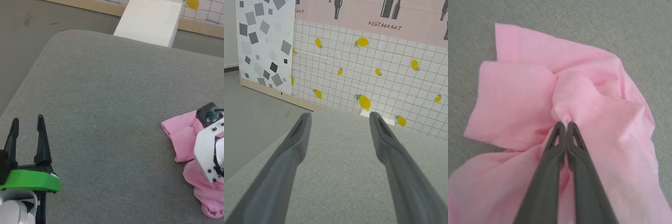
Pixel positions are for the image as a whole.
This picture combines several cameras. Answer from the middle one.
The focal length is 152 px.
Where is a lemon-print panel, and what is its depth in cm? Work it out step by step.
Location: (400, 78)
Endpoints: (389, 119), (408, 40)
Span in pixels = sqrt((408 - 389)^2 + (119 - 40)^2) = 81 px
Real span: about 47.2 cm
Depth = focal length * real span / span in pixels = 152 * 47.2 / 81 = 88.6 cm
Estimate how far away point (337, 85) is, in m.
1.038
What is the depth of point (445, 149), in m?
0.394
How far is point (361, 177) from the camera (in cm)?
27.7
